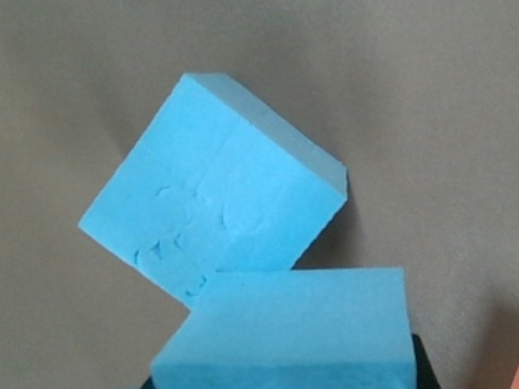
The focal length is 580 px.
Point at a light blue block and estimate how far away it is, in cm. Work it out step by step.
Position in the image: (221, 188)
Edges: (138, 140), (296, 258)
Apparent span = √((296 − 138)² + (258 − 140)²) = 197 px
Actual span ≈ 5.9 cm
Distance from the camera = focal length × actual span ÷ apparent span = 580 × 5.9 ÷ 197 = 17.4 cm
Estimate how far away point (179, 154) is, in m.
0.170
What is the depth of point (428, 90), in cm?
22.6
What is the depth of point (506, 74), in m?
0.224
